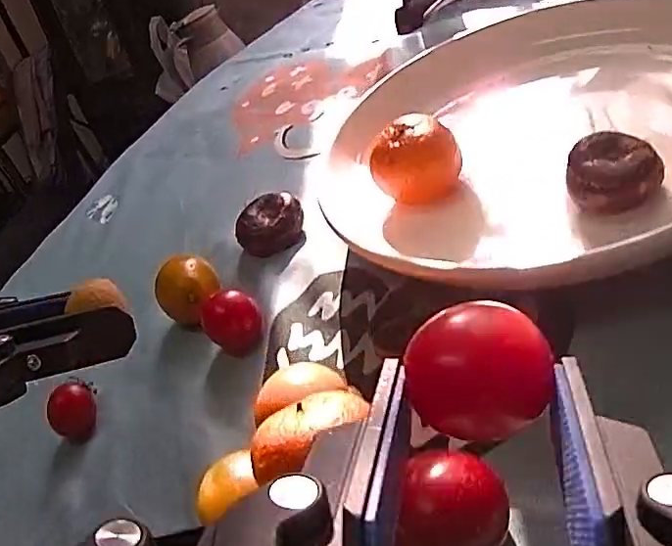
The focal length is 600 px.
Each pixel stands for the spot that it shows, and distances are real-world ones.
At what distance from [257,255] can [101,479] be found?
156mm

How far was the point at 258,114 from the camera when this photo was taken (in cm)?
50.7

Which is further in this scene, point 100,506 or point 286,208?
point 286,208

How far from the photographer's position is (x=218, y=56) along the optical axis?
44.27 inches

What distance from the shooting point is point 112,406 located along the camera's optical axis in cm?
32.2

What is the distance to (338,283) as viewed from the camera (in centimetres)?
30.1

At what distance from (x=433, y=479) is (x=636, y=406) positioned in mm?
73

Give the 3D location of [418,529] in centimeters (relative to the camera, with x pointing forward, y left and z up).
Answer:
(15.6, -2.0, -7.2)

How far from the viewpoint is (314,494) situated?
0.084 m

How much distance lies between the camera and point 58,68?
1.882 meters

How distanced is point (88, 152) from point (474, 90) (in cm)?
196.6

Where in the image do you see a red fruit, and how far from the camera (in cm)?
(477, 384), 10.8 cm

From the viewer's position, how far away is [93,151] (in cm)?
205.2

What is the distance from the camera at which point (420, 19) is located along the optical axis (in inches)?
21.30

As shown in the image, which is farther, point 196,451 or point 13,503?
point 13,503

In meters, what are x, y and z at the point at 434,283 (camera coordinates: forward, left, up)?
(0.239, -0.039, -0.004)

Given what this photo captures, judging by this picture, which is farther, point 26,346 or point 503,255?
point 503,255

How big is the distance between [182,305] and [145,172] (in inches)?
9.85
